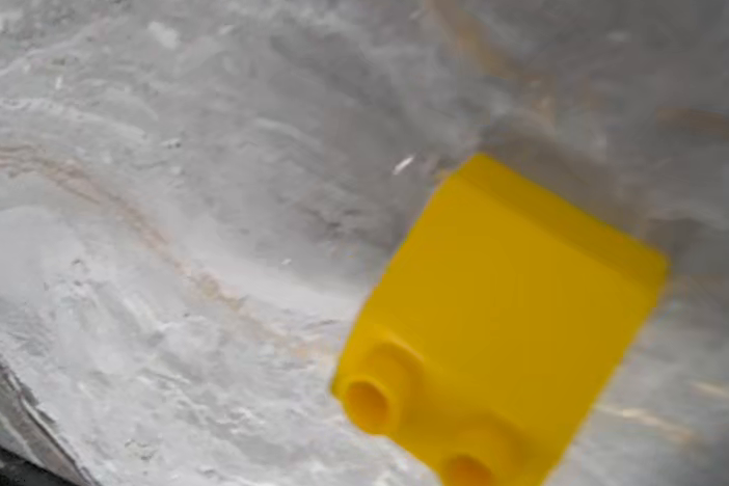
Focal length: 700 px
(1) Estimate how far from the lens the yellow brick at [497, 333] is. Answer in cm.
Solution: Approximately 9.2cm
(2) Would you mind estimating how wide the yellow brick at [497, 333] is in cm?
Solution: Approximately 3.1cm
